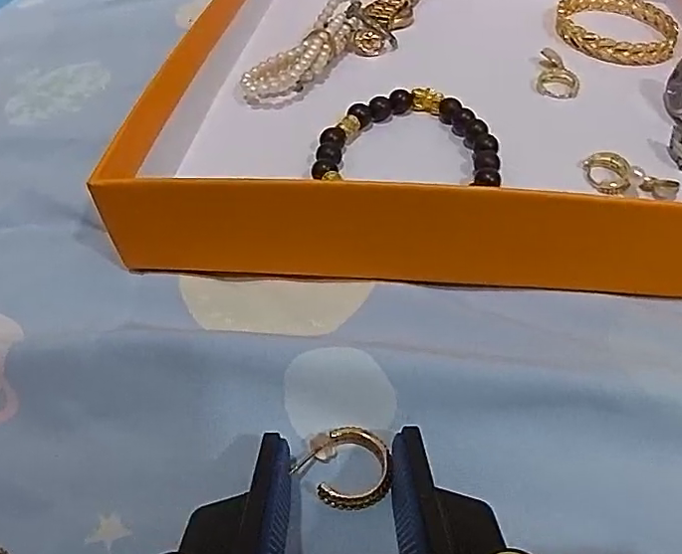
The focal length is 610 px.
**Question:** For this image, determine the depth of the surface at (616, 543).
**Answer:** 4.2 inches

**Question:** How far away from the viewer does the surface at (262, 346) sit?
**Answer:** 5.8 inches

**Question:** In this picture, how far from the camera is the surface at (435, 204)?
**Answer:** 5.3 inches

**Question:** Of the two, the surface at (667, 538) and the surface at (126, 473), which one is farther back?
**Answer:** The surface at (126, 473)

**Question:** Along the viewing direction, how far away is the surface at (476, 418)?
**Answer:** 5.1 inches

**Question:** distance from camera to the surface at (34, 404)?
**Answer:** 5.6 inches

